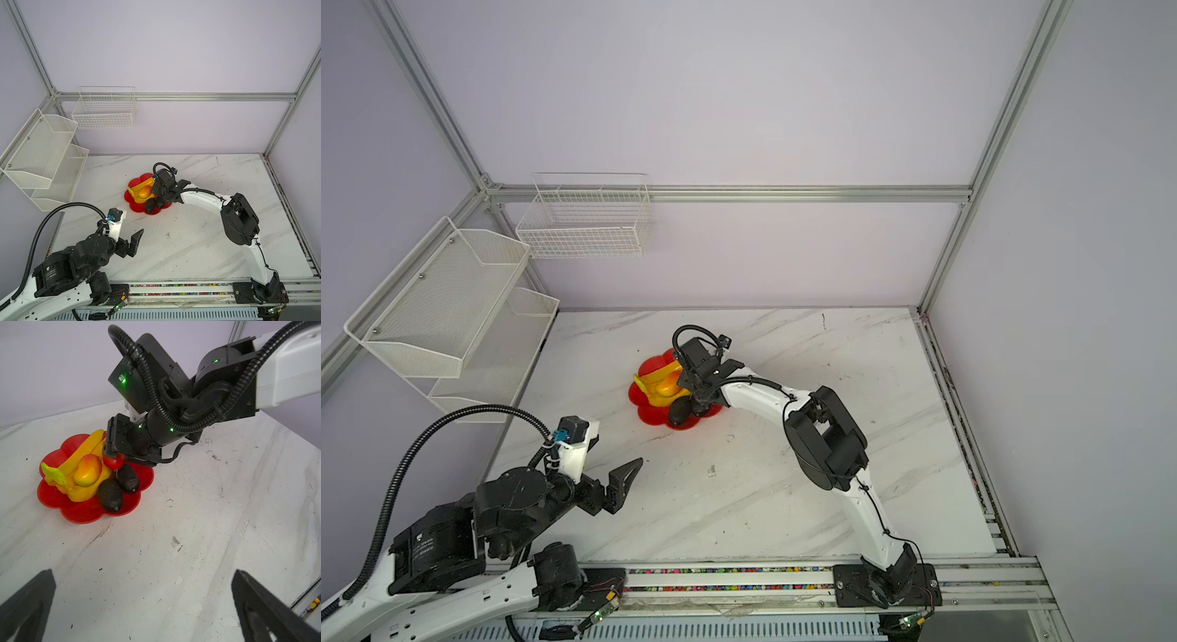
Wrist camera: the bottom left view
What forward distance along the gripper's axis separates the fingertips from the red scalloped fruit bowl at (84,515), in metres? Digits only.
0.232
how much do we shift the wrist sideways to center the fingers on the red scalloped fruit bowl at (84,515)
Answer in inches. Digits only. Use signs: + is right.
-4.6
